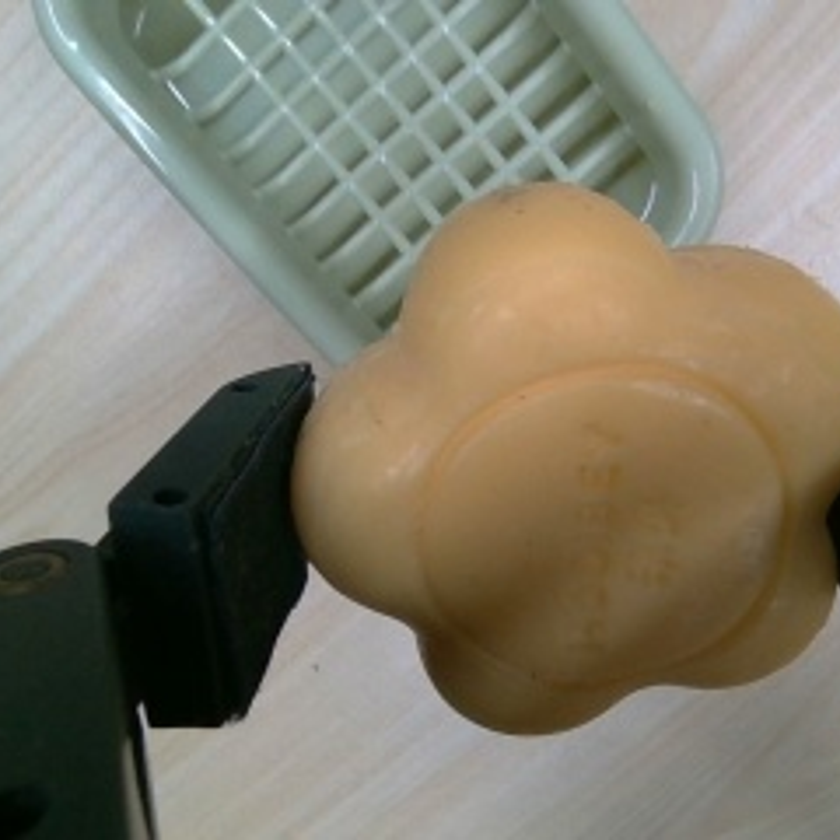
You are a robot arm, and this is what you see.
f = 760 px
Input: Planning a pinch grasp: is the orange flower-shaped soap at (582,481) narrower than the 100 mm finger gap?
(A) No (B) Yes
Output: B
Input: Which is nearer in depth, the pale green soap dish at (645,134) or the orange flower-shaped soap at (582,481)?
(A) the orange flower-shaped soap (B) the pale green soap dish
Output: A
